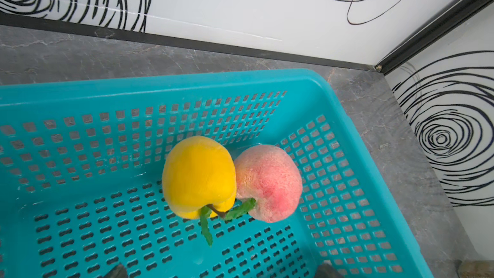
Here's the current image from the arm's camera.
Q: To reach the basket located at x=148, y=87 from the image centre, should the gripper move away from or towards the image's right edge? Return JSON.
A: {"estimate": "away from"}
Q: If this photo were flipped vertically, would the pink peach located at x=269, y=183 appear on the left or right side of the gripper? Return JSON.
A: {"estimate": "right"}
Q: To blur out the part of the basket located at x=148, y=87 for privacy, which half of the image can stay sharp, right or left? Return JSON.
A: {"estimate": "right"}
